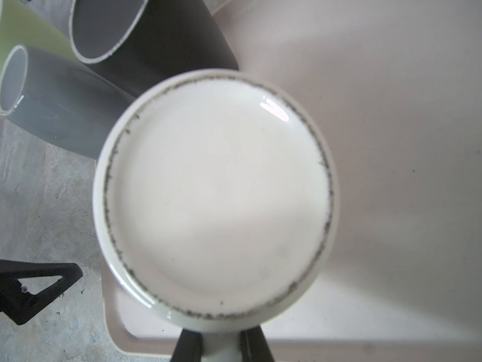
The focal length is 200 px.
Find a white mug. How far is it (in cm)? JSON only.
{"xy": [215, 195], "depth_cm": 7.0}
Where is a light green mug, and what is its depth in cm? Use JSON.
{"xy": [10, 25], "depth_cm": 19.9}
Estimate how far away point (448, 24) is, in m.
0.118
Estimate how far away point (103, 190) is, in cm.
6.3
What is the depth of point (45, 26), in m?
0.228
